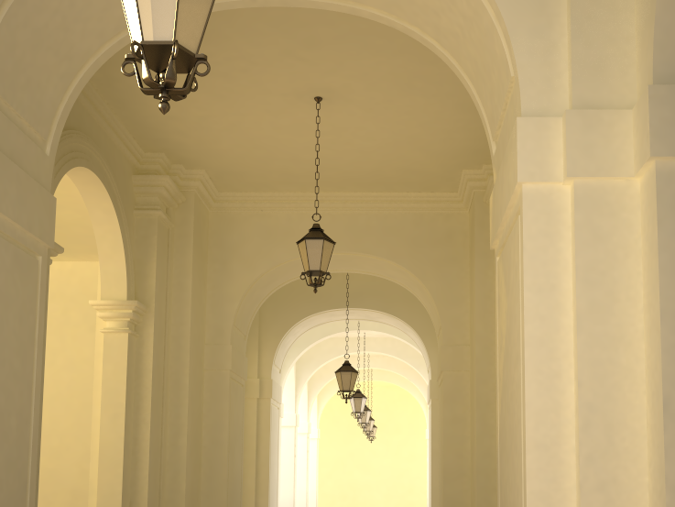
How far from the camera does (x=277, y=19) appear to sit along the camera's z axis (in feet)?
30.1

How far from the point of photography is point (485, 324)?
40.8ft

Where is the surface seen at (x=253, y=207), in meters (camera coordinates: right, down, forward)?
(-1.43, -0.75, 14.21)

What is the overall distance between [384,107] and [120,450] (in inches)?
233

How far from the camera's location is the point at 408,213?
46.2ft

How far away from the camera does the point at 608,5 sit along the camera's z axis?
5311mm

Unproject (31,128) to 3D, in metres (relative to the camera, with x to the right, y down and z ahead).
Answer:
(-2.33, -0.92, 6.58)

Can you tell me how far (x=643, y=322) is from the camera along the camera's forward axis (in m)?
4.74

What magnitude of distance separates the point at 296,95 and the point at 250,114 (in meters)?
0.85

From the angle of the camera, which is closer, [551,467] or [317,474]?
[551,467]

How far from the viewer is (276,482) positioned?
1833 cm

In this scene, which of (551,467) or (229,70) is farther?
(229,70)

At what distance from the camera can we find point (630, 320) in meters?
4.75

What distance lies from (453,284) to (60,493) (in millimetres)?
10203

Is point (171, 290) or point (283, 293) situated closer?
point (171, 290)

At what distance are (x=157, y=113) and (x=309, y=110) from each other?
204 centimetres

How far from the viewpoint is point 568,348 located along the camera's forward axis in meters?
4.82

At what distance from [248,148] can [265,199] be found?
1875 mm

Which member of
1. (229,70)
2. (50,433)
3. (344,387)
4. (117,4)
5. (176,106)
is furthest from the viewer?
(50,433)

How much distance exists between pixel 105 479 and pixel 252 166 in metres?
5.26

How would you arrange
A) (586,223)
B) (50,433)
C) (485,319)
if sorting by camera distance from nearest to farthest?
(586,223)
(485,319)
(50,433)

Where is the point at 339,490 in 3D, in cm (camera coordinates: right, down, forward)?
(4, 1163, 3844)

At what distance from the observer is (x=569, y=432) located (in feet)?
15.4
